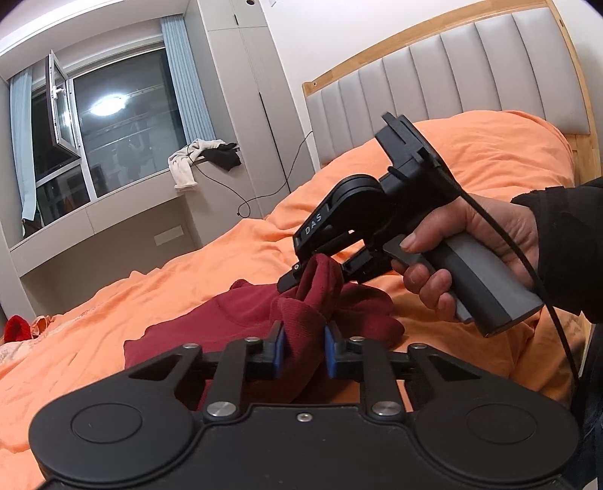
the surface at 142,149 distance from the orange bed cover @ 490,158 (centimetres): 280.0
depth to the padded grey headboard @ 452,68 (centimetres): 82.0
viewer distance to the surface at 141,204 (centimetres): 162.9
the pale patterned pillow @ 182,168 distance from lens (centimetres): no pale patterned pillow in view
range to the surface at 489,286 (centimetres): 15.9
